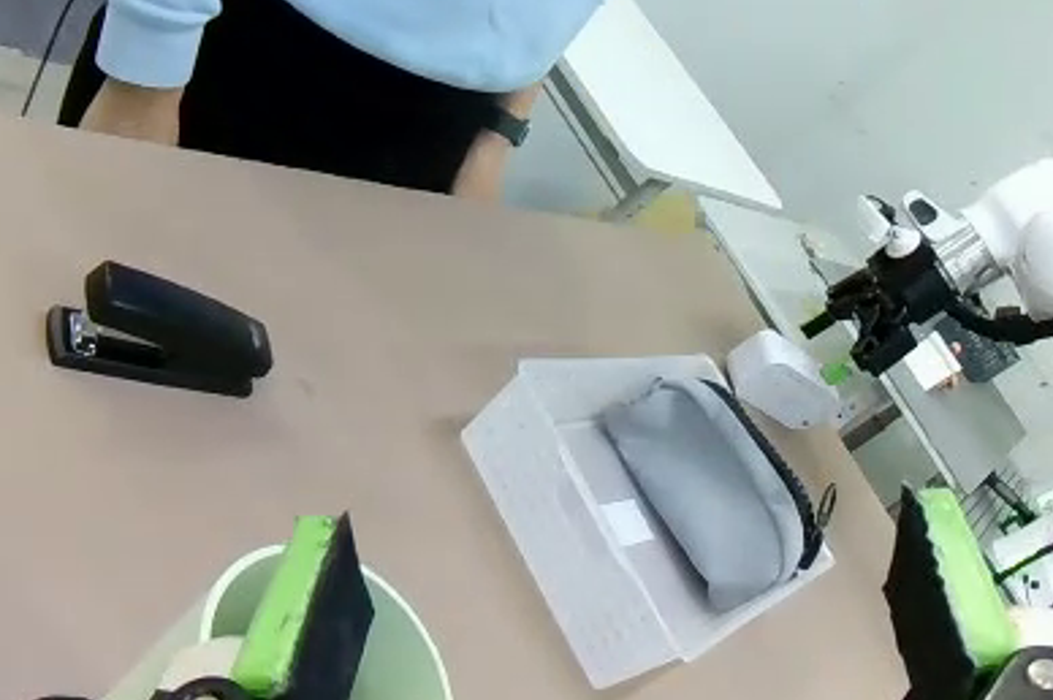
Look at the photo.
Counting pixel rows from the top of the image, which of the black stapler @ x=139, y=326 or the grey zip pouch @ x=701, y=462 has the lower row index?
the black stapler

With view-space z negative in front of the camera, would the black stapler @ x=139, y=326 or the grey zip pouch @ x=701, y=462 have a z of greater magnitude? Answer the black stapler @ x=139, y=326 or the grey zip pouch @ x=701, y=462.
the grey zip pouch

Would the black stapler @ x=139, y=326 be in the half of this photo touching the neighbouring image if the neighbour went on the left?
yes

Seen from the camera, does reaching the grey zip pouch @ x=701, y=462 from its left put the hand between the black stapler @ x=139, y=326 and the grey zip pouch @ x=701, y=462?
yes

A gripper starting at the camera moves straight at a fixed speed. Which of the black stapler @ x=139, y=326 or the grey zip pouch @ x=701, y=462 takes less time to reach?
the black stapler

